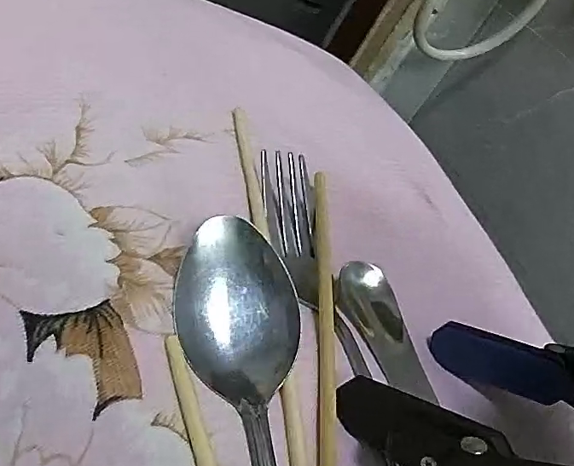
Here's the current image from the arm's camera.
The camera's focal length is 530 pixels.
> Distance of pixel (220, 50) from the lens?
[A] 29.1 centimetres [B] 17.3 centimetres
[A]
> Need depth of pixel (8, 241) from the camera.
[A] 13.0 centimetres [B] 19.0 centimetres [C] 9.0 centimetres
[A]
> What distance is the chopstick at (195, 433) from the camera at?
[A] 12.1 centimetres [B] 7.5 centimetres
[A]
